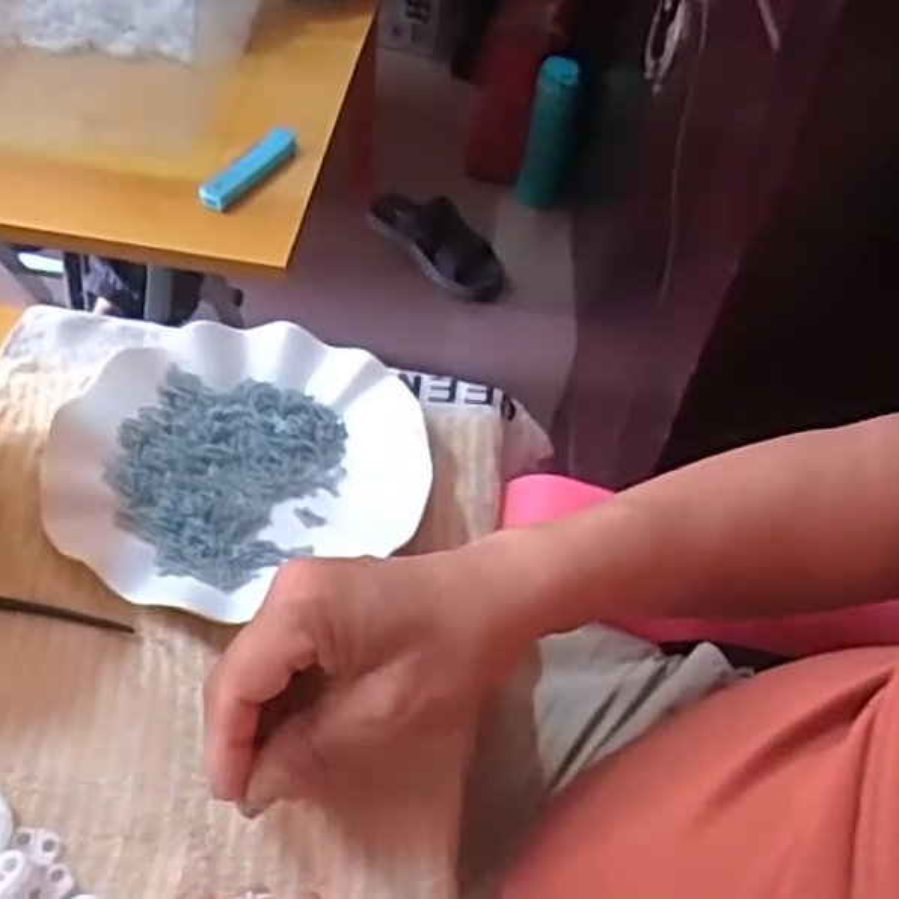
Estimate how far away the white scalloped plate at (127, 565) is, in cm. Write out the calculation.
Endpoints: (39, 471), (431, 471)
True span ≈ 19.6 cm
Span in pixels = 431 - 39 = 392 px
Focal length ≈ 990 px
Depth = focal length × true span / span in pixels = 990 × 19.6 / 392 = 49.5 cm
